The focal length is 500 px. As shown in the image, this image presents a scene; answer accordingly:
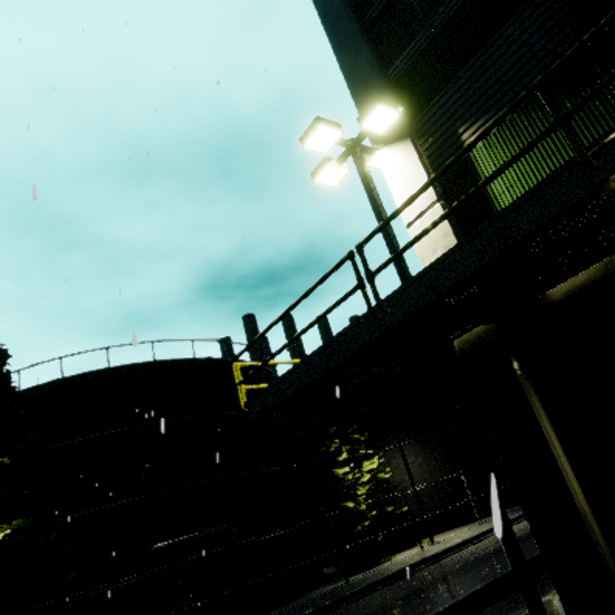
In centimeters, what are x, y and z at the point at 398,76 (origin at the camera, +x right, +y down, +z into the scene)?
(199, -496, 1040)

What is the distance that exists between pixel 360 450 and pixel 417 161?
83.6 ft

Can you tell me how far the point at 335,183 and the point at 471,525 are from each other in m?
27.0

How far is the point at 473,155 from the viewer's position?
29.1 ft

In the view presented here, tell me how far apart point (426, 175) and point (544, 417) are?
487cm

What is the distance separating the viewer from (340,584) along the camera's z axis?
78.5ft

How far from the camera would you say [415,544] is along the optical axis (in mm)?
30676

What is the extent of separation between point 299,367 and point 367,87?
6706mm

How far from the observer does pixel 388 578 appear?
2047 centimetres

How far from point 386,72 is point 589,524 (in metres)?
9.36

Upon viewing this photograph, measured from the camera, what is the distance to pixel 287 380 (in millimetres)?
8252

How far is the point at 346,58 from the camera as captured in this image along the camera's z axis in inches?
452

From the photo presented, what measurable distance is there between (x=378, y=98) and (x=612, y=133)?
6.29m

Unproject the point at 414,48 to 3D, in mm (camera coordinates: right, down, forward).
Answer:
(2253, -5395, 10057)

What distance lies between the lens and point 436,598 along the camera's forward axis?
48.9 ft

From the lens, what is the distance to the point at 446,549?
74.9 feet

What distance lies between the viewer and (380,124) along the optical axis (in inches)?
402

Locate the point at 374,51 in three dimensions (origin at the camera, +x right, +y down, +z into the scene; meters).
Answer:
(1.52, -5.71, 10.82)
